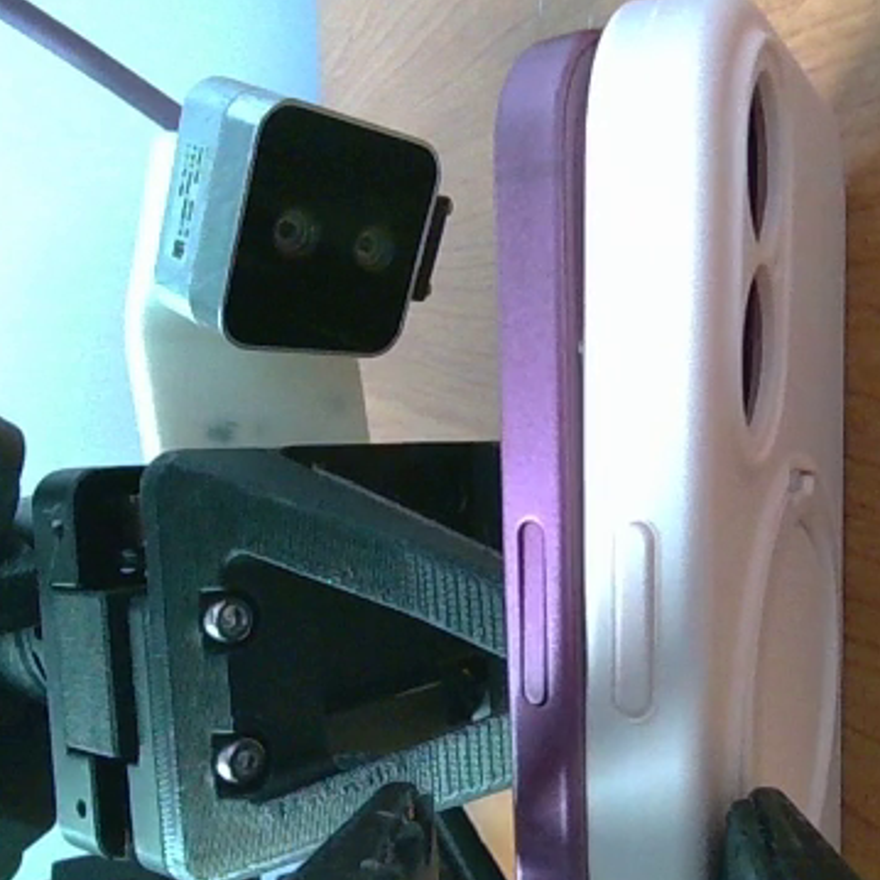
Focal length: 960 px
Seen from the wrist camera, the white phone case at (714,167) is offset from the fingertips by one centimetre to the right.
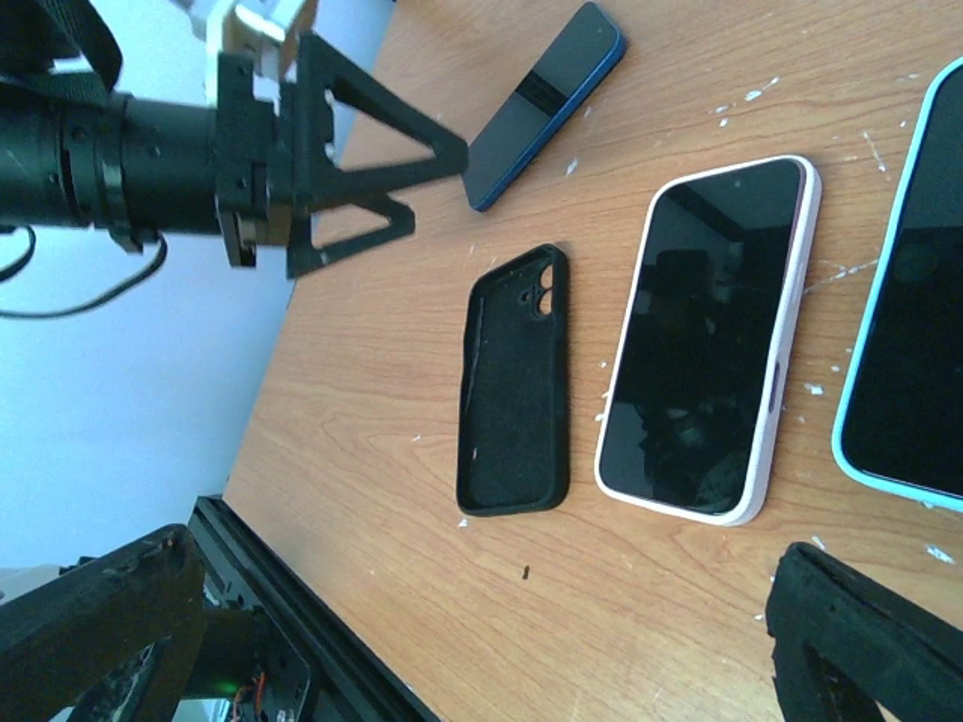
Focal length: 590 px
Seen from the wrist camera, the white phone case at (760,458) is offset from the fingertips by ten centimetres to the right.
